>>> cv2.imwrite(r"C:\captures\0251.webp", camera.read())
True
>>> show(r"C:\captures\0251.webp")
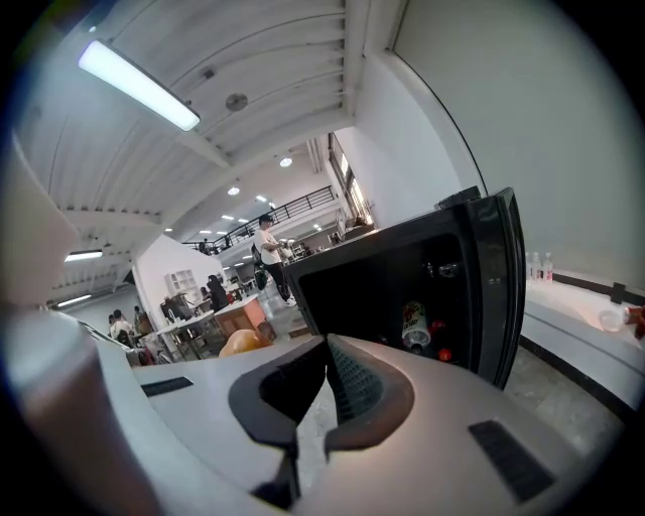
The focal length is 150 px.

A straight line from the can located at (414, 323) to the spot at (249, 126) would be 279.2 cm long.
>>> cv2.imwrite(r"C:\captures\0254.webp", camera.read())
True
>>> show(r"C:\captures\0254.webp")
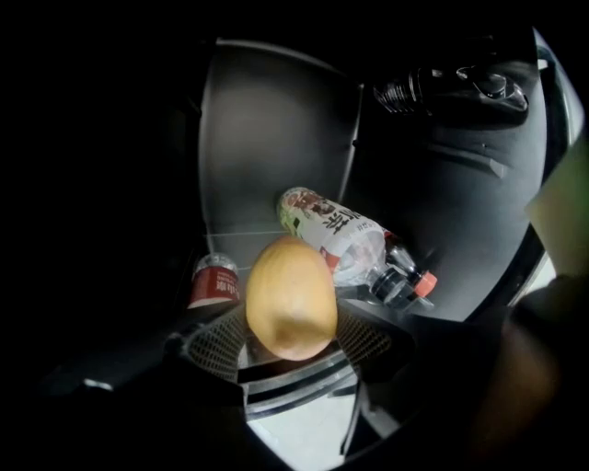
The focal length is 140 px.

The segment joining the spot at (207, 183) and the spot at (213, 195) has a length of 2.3 cm.
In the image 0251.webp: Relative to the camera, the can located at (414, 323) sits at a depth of 42.8 cm.
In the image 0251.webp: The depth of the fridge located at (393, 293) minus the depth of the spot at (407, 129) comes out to -49.8 cm.
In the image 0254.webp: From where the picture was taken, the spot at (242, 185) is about 23.4 cm away.
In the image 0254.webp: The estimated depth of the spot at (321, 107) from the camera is 20.9 cm.
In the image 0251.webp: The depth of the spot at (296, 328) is 215.7 cm.
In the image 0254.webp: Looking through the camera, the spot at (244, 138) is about 20.1 cm away.
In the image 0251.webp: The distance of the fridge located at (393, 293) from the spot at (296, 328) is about 193.3 cm.
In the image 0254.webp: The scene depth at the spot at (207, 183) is 21.3 cm.
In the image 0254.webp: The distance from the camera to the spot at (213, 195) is 22.5 cm.
